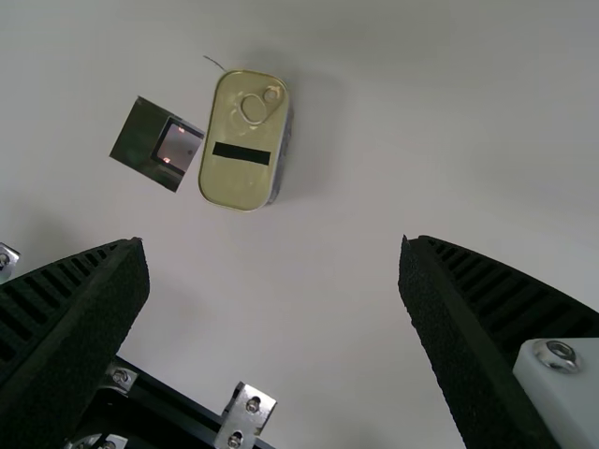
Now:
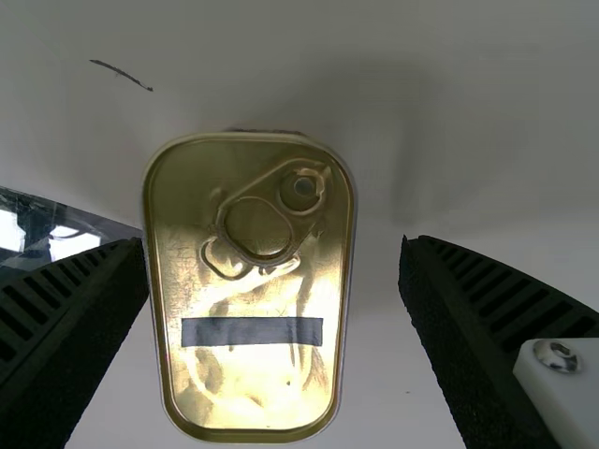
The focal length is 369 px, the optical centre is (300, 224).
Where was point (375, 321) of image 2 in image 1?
[306, 201]
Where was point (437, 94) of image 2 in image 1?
[346, 90]
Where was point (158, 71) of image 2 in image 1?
[230, 64]
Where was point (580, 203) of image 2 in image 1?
[414, 153]
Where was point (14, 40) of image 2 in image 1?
[179, 45]
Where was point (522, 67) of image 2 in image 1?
[384, 84]
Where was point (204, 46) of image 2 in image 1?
[251, 57]
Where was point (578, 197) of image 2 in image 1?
[413, 150]
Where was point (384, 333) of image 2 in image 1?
[309, 210]
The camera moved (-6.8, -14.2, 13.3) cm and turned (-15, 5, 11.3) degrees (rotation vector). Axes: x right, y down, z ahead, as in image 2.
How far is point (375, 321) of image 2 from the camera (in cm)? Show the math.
In image 1: (306, 201)
Lens distortion: small
Without the rotation = (306, 201) rotated by (15, -5, -11.3) degrees = (258, 103)
Parallax in y = 103 - 321 = -218 px
Pixels from centre = 103 - 224 = -121 px
Depth = (focal length * move down - pixels from centre * move ahead) / parallax = (369 * (-14.2) - (-121) * 13.3) / (-218) = (-5239.8 - (-1609.3)) / (-218) = -3630.5 / (-218) = 16.7 cm
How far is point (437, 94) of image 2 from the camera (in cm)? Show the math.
In image 1: (346, 90)
Lens distortion: small
Without the rotation = (346, 90) rotated by (15, -5, -11.3) degrees = (277, -37)
Parallax in x = 277 - 437 = -160 px
Pixels from centre = 277 - 300 = -23 px
Depth = (focal length * move right - pixels from centre * move ahead) / parallax = (369 * (-6.8) - (-23) * 13.3) / (-160) = (-2509.2 - (-305.9)) / (-160) = -2203.3 / (-160) = 13.8 cm
